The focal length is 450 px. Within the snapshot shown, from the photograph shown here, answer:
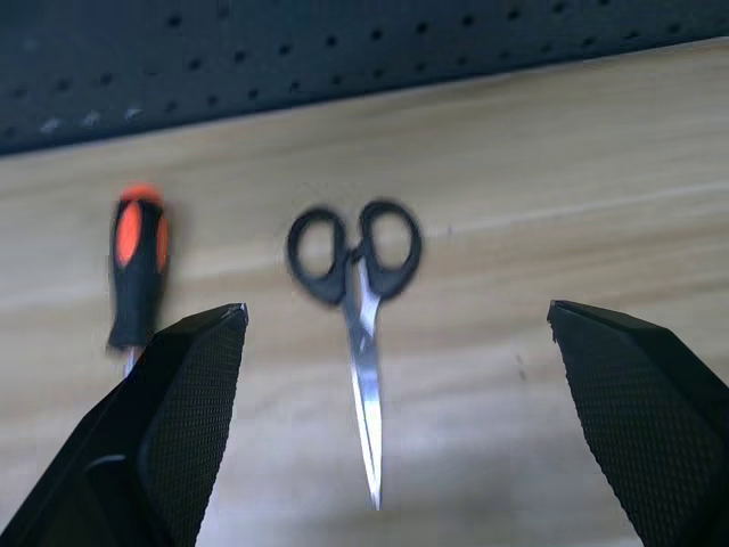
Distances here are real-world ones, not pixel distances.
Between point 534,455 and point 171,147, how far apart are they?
258 millimetres

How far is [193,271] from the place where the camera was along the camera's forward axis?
0.235 meters

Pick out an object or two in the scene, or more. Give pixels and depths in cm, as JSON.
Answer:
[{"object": "orange-and-black screwdriver", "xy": [138, 268], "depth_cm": 22.0}]

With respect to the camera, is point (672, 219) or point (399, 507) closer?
point (399, 507)

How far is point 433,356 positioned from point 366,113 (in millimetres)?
151

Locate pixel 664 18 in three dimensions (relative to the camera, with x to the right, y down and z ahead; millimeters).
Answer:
(165, -142, 242)

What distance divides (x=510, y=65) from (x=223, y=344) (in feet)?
0.805

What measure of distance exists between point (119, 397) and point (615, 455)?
8.3 centimetres

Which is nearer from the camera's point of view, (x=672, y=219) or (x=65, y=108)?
(x=672, y=219)

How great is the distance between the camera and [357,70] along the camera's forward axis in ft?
0.827

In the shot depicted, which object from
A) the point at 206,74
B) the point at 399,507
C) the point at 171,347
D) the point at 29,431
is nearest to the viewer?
the point at 171,347

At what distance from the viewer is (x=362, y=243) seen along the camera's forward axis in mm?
227

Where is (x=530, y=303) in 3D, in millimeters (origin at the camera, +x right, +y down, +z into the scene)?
(78, 13, 211)

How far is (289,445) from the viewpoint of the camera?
0.194 metres

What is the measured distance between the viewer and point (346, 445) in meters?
0.192

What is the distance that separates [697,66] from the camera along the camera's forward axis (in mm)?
252

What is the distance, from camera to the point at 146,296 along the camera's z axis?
21.8 centimetres

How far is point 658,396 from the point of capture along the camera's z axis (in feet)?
0.222
